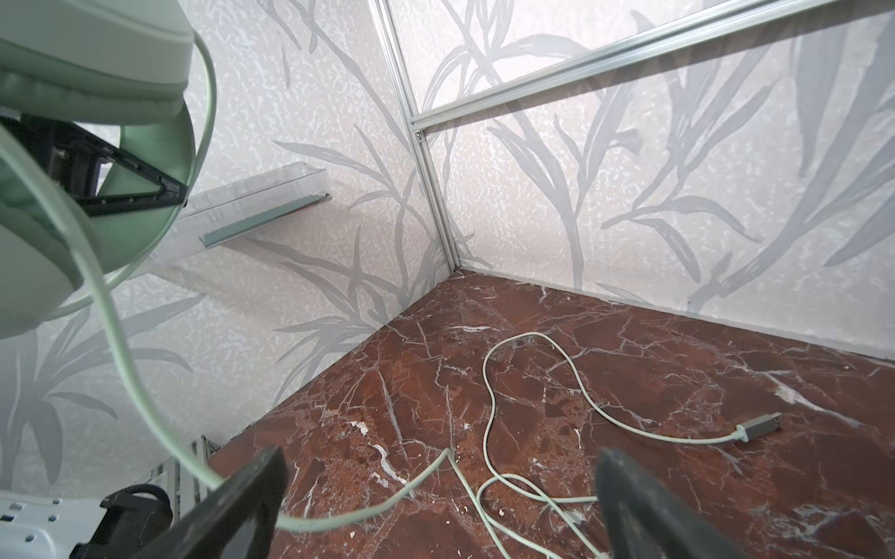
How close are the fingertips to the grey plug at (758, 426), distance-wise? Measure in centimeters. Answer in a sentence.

The straight-line distance between the gripper tips and the grey plug at (758, 426) is 44.7 centimeters.

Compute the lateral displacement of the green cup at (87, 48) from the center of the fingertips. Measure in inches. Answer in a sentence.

The lateral move that lines the hand up with the green cup at (87, 48) is 5.8 inches left.

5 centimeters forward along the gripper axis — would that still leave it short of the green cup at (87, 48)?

yes

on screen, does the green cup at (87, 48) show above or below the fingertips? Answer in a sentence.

In the frame, the green cup at (87, 48) is above the fingertips.

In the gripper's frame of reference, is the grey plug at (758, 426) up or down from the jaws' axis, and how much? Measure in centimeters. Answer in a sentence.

The up/down offset of the grey plug at (758, 426) from the tool axis, in the gripper frame, is 20.1 centimeters down.

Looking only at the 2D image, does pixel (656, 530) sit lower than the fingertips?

Yes.

